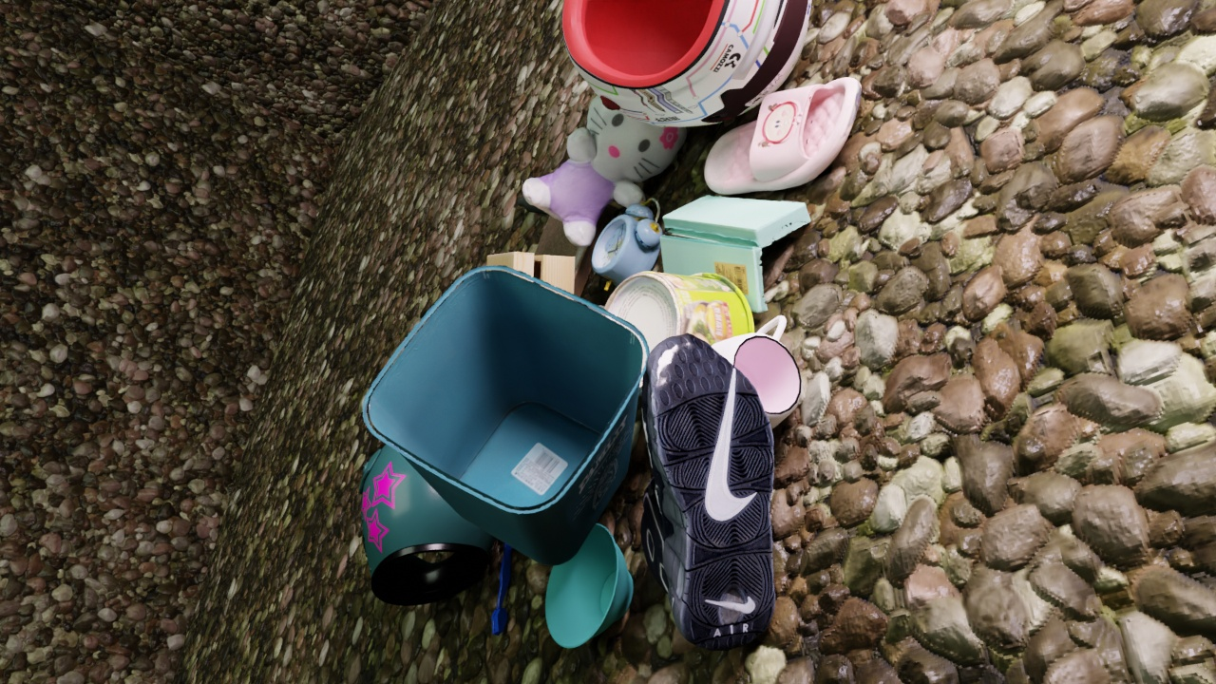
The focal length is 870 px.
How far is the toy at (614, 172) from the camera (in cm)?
113.0
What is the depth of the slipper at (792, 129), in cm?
91.0
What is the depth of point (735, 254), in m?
0.885
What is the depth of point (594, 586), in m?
0.845
